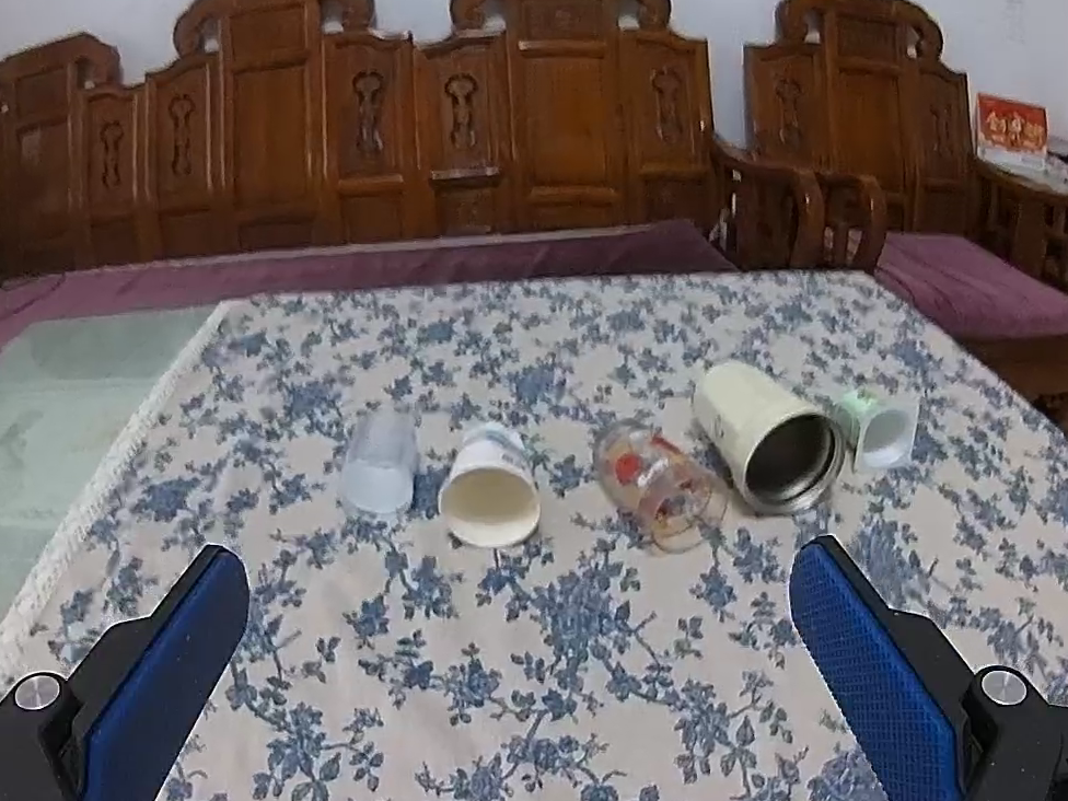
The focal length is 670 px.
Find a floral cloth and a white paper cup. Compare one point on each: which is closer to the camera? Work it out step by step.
Floral cloth: at (572, 752), depth ≈ 32.1 cm
White paper cup: at (487, 500), depth ≈ 46.4 cm
Compare the depths: 32.1 < 46.4
Closer to the camera: floral cloth
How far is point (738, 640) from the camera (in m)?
0.383
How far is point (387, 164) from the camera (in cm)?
150.1
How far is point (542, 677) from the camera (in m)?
0.369
